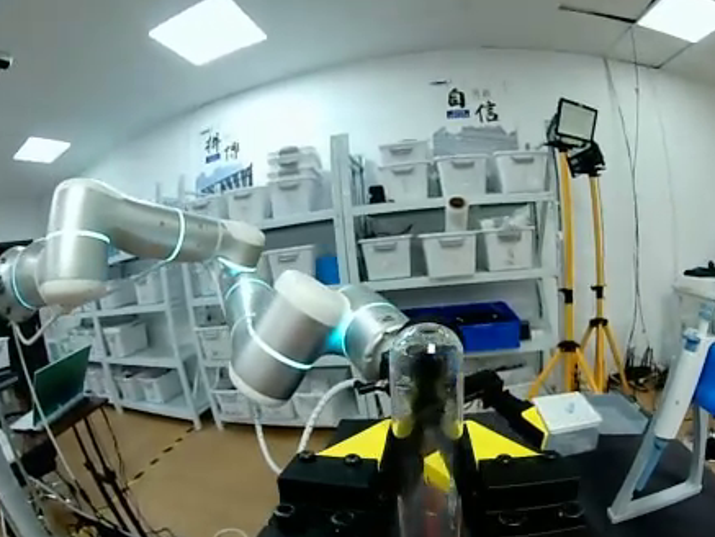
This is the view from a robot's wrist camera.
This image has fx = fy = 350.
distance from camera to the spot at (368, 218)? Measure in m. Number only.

2.31

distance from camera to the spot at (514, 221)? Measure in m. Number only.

1.55

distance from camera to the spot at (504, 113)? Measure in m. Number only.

2.13

